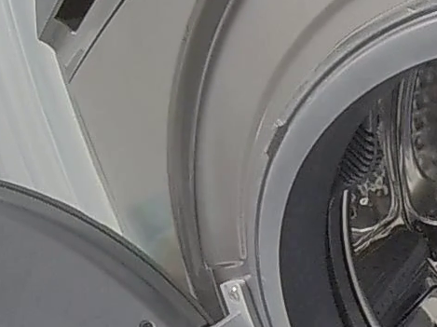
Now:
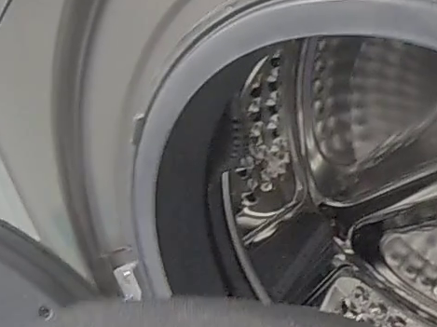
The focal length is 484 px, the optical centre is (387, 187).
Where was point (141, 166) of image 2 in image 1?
[273, 176]
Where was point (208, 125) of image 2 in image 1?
[345, 136]
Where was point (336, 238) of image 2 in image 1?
[430, 257]
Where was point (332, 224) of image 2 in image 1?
[426, 243]
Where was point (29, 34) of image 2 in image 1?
[149, 29]
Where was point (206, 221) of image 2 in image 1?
[325, 237]
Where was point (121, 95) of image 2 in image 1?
[253, 98]
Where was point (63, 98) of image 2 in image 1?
[183, 99]
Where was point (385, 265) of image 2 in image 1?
out of view
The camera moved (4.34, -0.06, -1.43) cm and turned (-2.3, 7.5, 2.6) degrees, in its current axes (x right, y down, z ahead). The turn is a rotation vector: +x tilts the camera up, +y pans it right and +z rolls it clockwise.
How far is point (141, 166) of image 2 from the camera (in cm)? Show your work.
Same point in image 1: (273, 176)
Lens distortion: too large to triangulate
Depth by eye ≈ 24.2 cm
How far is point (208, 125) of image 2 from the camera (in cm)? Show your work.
Same point in image 1: (345, 136)
Lens distortion: too large to triangulate
Depth by eye ≈ 25.4 cm
